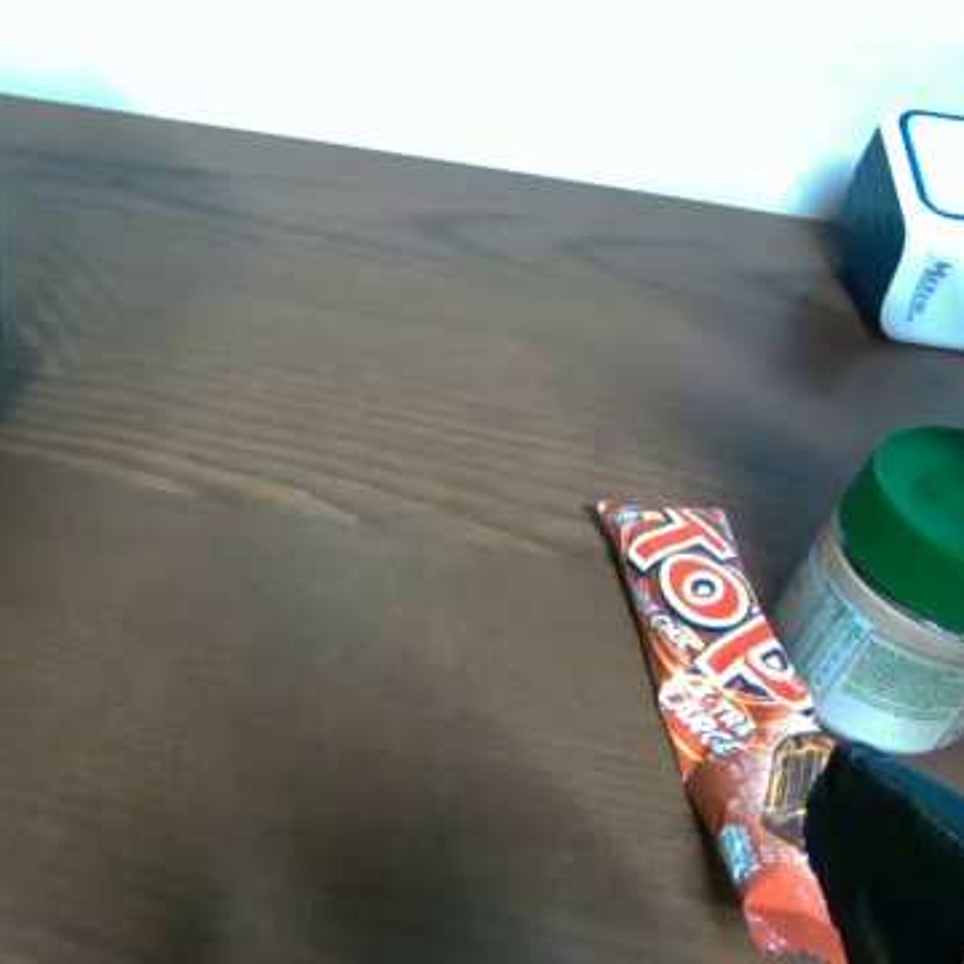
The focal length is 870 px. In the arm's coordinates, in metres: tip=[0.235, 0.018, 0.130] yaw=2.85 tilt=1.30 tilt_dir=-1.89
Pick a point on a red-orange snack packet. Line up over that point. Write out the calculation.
Red-orange snack packet: at (751, 745)
Where the gripper would land: below the image
Gap right in the image ≈ 0.118 m
Gap up in the image ≈ 0.086 m
Image right, in the arm's axes = (cos(yaw), sin(yaw)) = (cos(2.85), sin(2.85)) = (-0.958, 0.287)
Image up, in the arm's axes = (-sin(yaw), cos(yaw)) = (-0.287, -0.958)
Move = gap right × image right + gap up × image up = 0.118 × (-0.958, 0.287) + 0.086 × (-0.287, -0.958) = (-0.138, -0.049) m
Goal = tip + move = (0.235, 0.018) + (-0.138, -0.049) = (0.097, -0.031) m
Length of the move = √((-0.138)² + (-0.049)²) = 0.146 m
Already lined up (within 0.02 m)? 0.146 ≥ 0.02, so no
